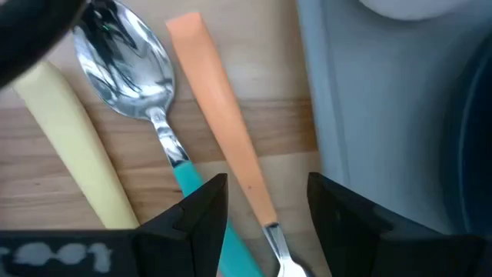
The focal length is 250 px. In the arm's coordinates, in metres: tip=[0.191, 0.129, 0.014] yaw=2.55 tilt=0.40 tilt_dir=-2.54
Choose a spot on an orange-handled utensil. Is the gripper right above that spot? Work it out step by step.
Orange-handled utensil: at (223, 135)
Spot straight below the gripper: (260, 177)
Offset right in the picture ≈ -0.019 m
Offset up in the picture ≈ 0.023 m
Picture right, in the arm's axes = (cos(yaw), sin(yaw)) = (cos(2.55), sin(2.55)) = (-0.830, 0.558)
Picture up, in the arm's axes = (-sin(yaw), cos(yaw)) = (-0.558, -0.830)
Move = offset right · picture right + offset up · picture up = -0.019 · (-0.830, 0.558) + 0.023 · (-0.558, -0.830) = (0.003, -0.030) m
Goal = tip + move = (0.191, 0.129) + (0.003, -0.030) = (0.194, 0.099) m
Distance to move = √(0.003² + (-0.030)²) = 0.030 m
Lined up (within 0.02 m)? 0.030 ≥ 0.02, so no
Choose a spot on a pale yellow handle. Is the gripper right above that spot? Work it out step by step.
Pale yellow handle: at (73, 142)
Spot straight below the gripper: (260, 177)
Offset right in the picture ≈ -0.092 m
Offset up in the picture ≈ 0.019 m
Picture right, in the arm's axes = (cos(yaw), sin(yaw)) = (cos(2.55), sin(2.55)) = (-0.830, 0.558)
Picture up, in the arm's axes = (-sin(yaw), cos(yaw)) = (-0.558, -0.830)
Move = offset right · picture right + offset up · picture up = -0.092 · (-0.830, 0.558) + 0.019 · (-0.558, -0.830) = (0.066, -0.067) m
Goal = tip + move = (0.191, 0.129) + (0.066, -0.067) = (0.257, 0.062) m
Distance to move = √(0.066² + (-0.067)²) = 0.094 m
Lined up (within 0.02 m)? 0.094 ≥ 0.02, so no
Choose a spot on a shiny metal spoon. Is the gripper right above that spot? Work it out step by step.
Shiny metal spoon: at (126, 53)
Spot straight below the gripper: (260, 177)
Offset right in the picture ≈ -0.067 m
Offset up in the picture ≈ 0.064 m
Picture right, in the arm's axes = (cos(yaw), sin(yaw)) = (cos(2.55), sin(2.55)) = (-0.830, 0.558)
Picture up, in the arm's axes = (-sin(yaw), cos(yaw)) = (-0.558, -0.830)
Move = offset right · picture right + offset up · picture up = -0.067 · (-0.830, 0.558) + 0.064 · (-0.558, -0.830) = (0.020, -0.091) m
Goal = tip + move = (0.191, 0.129) + (0.020, -0.091) = (0.211, 0.038) m
Distance to move = √(0.020² + (-0.091)²) = 0.093 m
Lined up (within 0.02 m)? 0.093 ≥ 0.02, so no
